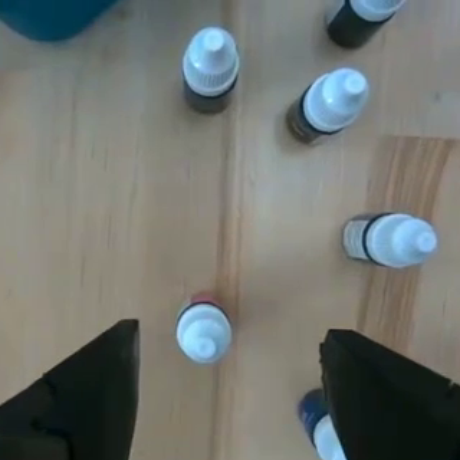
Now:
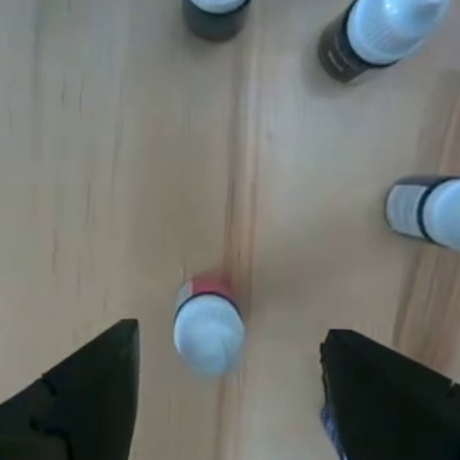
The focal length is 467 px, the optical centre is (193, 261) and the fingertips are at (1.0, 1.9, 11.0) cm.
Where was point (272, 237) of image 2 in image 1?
[255, 261]
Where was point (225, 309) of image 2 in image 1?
[217, 312]
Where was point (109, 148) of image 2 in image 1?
[127, 194]
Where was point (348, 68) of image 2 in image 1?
[307, 134]
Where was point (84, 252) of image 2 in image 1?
[104, 275]
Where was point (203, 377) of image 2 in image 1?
[201, 377]
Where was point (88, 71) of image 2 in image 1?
[112, 136]
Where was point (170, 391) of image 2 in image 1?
[172, 391]
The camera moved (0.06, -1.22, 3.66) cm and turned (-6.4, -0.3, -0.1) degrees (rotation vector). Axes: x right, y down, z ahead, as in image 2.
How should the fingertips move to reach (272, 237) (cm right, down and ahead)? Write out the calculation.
In image 1: (255, 261)
Lens distortion: small
Corrected for the turn = (255, 261) rotated by (6.4, 0.3, 0.1) degrees = (258, 209)
Shift in y = 209 − 237 = -28 px
Pixels from centre = 209 − 261 = -52 px
Depth = (focal length × move down − pixels from centre × move ahead) ÷ shift = (467 × (-1.22) − (-52) × 3.66) ÷ (-28) = (-569.74 − (-190.32)) ÷ (-28) = -379.42 ÷ (-28) = 13.6 cm
Right of the camera = (x − centre x) × depth ÷ focal length = (272 − 193) × 13.6 ÷ 467 = 2.3 cm
Down from the camera = (y − centre y) × depth ÷ focal length = (237 − 261) × 13.6 ÷ 467 = -0.7 cm
Offset = (right, down, depth) − fingertips = (2.3, -0.7, 13.6) − (1.0, 1.9, 11.0) = (1.3, -2.6, 2.6) cm
Between the fingers? no
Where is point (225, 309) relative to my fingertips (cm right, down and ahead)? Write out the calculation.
In image 1: (217, 312)
Lens distortion: small
Corrected for the turn = (217, 312) rotated by (6.4, 0.3, 0.1) degrees = (219, 260)
Shift in y = 260 − 309 = -49 px
Pixels from centre = 260 − 261 = -1 px
Depth = (focal length × move down − pixels from centre × move ahead) ÷ shift = (467 × (-1.22) − (-1) × 3.66) ÷ (-49) = (-569.74 − (-3.66)) ÷ (-49) = -566.08 ÷ (-49) = 11.6 cm
Right of the camera = (x − centre x) × depth ÷ focal length = (225 − 193) × 11.6 ÷ 467 = 0.8 cm
Down from the camera = (y − centre y) × depth ÷ focal length = (309 − 261) × 11.6 ÷ 467 = 1.2 cm
Offset = (right, down, depth) − fingertips = (0.8, 1.2, 11.6) − (1.0, 1.9, 11.0) = (-0.2, -0.7, 0.6) cm
Between the fingers? maybe
